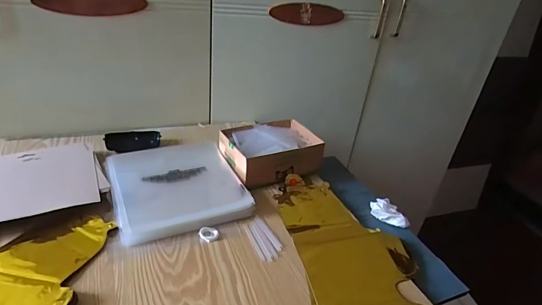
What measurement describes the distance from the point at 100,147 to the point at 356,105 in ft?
2.31

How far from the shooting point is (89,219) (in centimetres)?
55.5

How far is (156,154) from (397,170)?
4.074 ft

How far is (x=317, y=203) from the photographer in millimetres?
661

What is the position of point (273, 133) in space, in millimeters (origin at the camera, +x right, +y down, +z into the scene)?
(5, -40, 721)

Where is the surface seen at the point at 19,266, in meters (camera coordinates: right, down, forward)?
(-0.337, 0.153, 0.461)

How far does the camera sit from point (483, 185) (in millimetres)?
2118

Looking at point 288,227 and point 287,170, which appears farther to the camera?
point 287,170

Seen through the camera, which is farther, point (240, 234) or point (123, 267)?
point (240, 234)

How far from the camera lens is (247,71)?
0.88m

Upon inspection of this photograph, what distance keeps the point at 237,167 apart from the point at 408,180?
1175 millimetres

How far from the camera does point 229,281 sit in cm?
48.3

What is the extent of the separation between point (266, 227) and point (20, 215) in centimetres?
39.7

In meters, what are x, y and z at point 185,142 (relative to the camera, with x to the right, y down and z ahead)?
(-0.203, -0.024, 0.813)

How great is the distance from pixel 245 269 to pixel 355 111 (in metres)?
0.68

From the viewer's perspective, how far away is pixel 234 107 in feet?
3.01

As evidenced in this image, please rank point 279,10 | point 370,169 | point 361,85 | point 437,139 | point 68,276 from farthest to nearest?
point 370,169, point 437,139, point 361,85, point 279,10, point 68,276

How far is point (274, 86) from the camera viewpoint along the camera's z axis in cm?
93.1

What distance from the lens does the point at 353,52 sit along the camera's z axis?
943 millimetres

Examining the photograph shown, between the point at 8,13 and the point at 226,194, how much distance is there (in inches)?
20.86

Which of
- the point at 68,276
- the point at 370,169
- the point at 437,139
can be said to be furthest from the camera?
the point at 370,169

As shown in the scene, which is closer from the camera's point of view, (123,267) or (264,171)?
(123,267)

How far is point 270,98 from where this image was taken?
944mm
